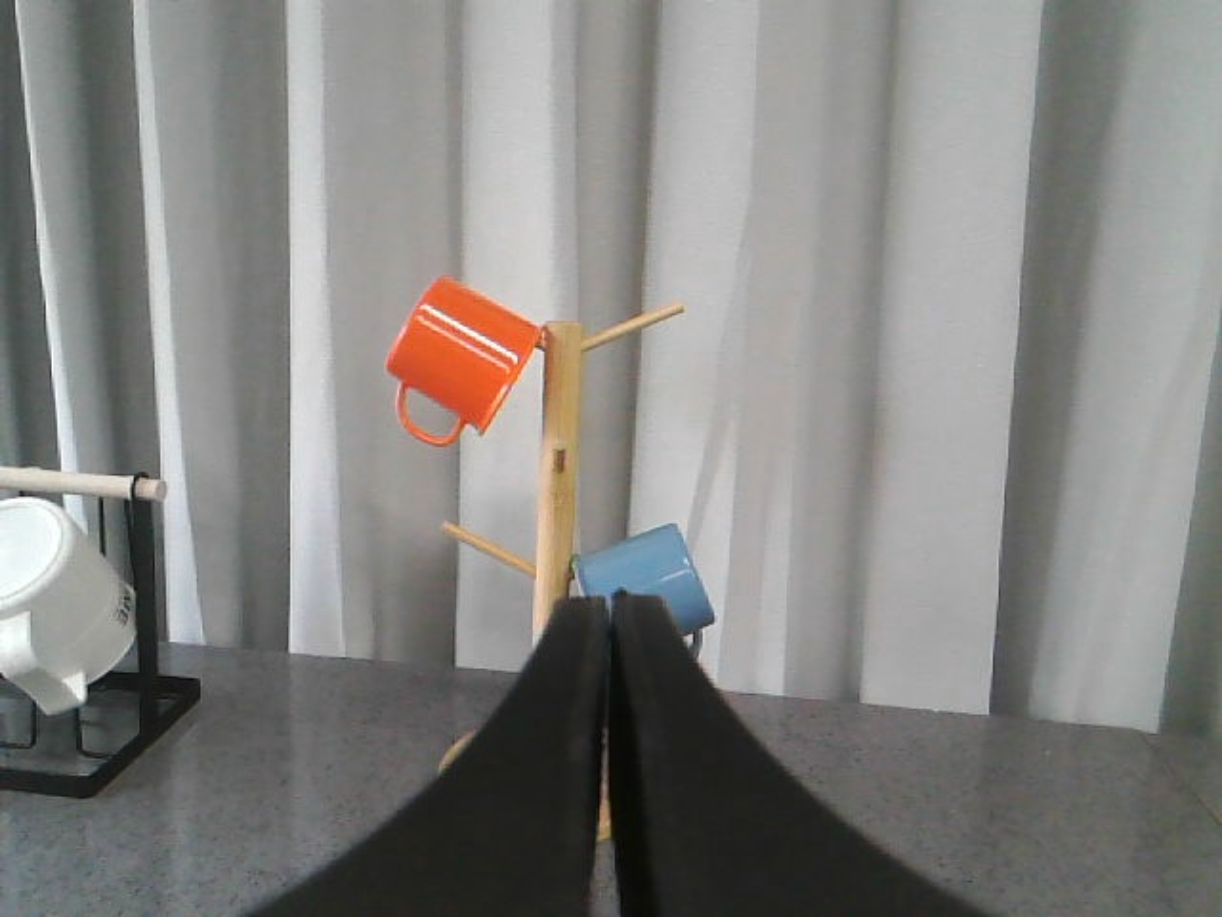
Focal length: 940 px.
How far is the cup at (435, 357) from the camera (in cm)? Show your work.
Physical span ≈ 6.6 cm
Endpoints: (397, 336), (504, 396)
Span in pixels = √((504 - 397)² + (396 - 336)²) = 123 px
Depth = focal length × physical span / span in pixels = 940 × 6.6 / 123 = 50.4 cm
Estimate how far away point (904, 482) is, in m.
0.678
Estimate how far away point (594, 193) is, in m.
0.663
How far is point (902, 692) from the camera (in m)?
0.712
